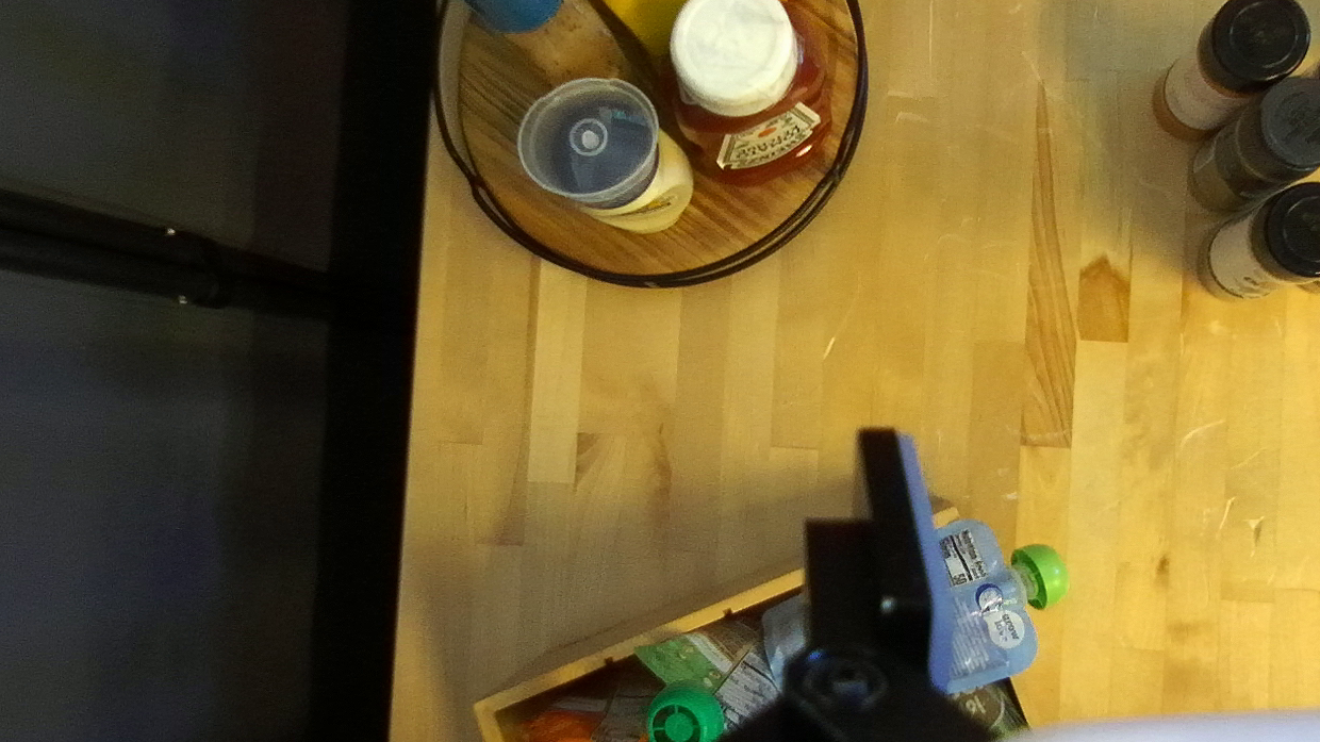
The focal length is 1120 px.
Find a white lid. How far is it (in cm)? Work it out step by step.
Pixel: (736, 35)
Edge pixels: (675, 69), (793, 29)
Apparent size = sqrt((793 - 675)^2 + (69 - 29)^2) = 125 px
Actual size: about 5.2 cm
Depth = focal length * actual size / apparent size = 1120 * 5.2 / 125 = 46.6 cm
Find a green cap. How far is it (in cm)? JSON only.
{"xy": [686, 714], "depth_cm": 48.3}
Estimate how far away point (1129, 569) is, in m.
0.622
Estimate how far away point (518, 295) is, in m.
0.658
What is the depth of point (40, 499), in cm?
58.8
